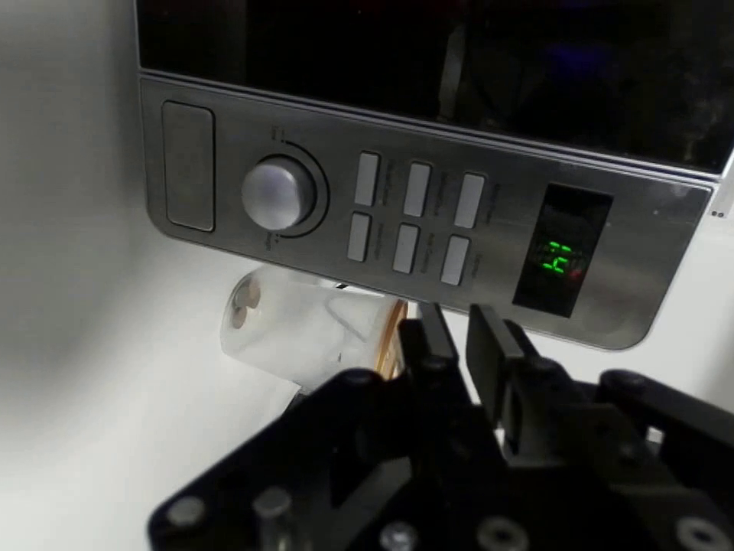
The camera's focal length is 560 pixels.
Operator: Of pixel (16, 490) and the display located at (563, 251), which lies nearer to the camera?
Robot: The display located at (563, 251) is closest.
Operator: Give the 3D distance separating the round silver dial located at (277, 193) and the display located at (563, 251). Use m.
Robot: Roughly 0.12 m in a straight line.
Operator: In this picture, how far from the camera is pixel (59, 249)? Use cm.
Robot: Its depth is about 25 cm.
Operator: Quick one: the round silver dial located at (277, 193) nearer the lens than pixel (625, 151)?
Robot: no
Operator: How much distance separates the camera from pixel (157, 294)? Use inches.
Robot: Somewhere near 13 in.
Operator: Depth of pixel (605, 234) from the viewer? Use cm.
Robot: 21 cm, roughly.
